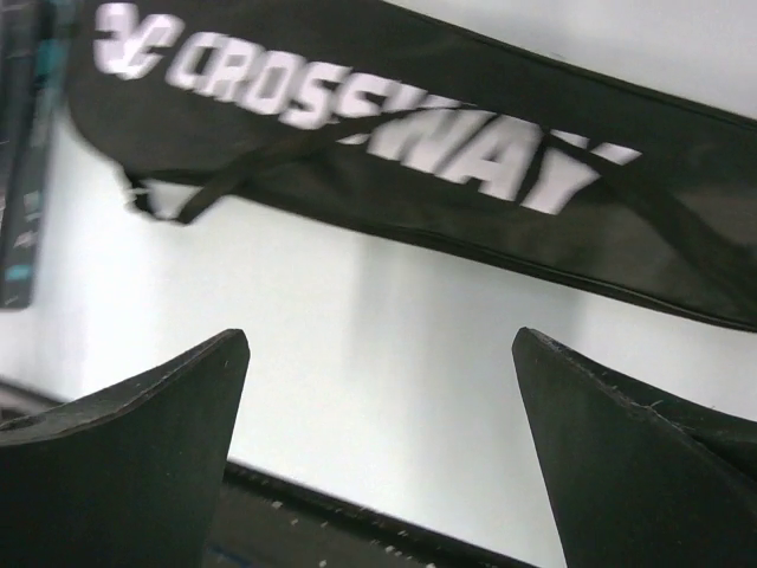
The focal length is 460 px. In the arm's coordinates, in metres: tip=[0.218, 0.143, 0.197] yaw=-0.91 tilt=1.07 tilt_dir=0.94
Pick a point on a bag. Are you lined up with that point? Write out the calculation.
Bag: at (369, 117)
Spot straight below the gripper: (499, 333)
Offset right in the image ≈ -0.076 m
Offset up in the image ≈ 0.152 m
Image right, in the arm's axes = (cos(yaw), sin(yaw)) = (cos(-0.91), sin(-0.91)) = (0.614, -0.790)
Image up, in the arm's axes = (-sin(yaw), cos(yaw)) = (0.790, 0.614)
Move = offset right * image right + offset up * image up = -0.076 * (0.614, -0.790) + 0.152 * (0.790, 0.614) = (0.073, 0.153) m
New position = tip + move = (0.218, 0.143) + (0.073, 0.153) = (0.291, 0.296) m
Distance to move = sqrt(0.073^2 + 0.153^2) = 0.170 m
Lined up (within 0.02 m)? 0.170 >= 0.02, so no
